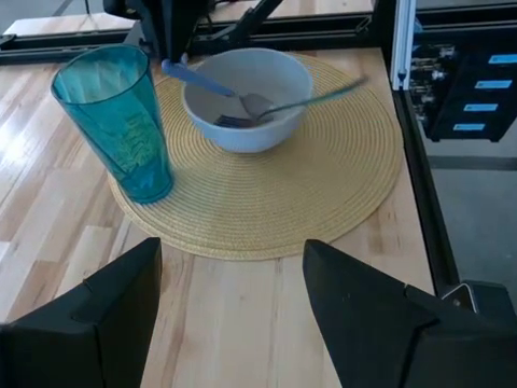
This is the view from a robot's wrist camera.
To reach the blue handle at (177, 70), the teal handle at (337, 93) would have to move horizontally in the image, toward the left.
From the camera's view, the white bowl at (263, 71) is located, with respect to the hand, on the right.
